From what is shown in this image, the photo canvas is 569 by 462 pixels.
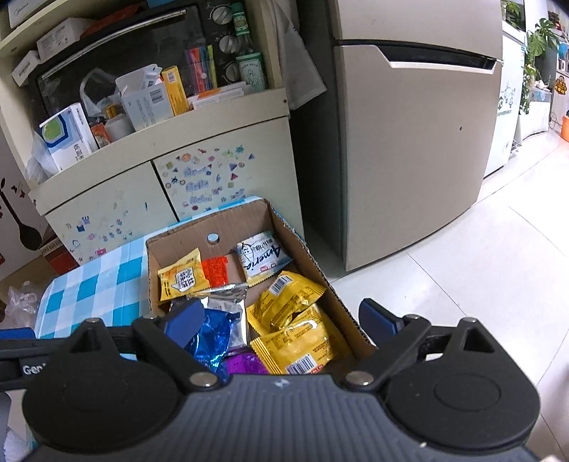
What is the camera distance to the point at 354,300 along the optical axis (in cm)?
64.2

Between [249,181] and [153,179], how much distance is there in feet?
0.622

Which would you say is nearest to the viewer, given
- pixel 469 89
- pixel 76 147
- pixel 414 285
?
pixel 76 147

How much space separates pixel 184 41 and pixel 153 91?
0.145 metres

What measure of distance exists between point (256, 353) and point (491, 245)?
84.2 centimetres

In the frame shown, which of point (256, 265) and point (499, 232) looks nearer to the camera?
point (256, 265)

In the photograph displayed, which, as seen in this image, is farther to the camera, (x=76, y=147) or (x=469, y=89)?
(x=469, y=89)

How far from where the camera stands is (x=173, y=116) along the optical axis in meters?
0.397

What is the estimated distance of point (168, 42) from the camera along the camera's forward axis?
36.3 cm

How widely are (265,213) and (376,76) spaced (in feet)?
0.975

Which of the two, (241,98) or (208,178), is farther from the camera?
(208,178)

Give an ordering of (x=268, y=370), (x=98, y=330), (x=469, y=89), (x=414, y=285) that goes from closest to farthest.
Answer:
(x=98, y=330)
(x=268, y=370)
(x=469, y=89)
(x=414, y=285)

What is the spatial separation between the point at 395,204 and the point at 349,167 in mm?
181

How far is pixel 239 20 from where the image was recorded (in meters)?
0.352

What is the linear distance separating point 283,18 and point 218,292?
0.452 metres

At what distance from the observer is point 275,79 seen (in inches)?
16.67

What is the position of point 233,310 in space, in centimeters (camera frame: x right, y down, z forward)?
(-5.0, 7.4, 26.6)

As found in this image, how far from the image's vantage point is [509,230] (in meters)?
0.699

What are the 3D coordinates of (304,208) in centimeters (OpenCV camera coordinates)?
(6.8, -9.3, 80.0)

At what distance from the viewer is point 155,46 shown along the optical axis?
14.20 inches

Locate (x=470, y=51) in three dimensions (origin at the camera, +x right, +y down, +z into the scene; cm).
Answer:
(43.5, -43.4, 37.2)

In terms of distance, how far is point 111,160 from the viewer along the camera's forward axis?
380mm

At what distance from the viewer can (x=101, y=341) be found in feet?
0.208
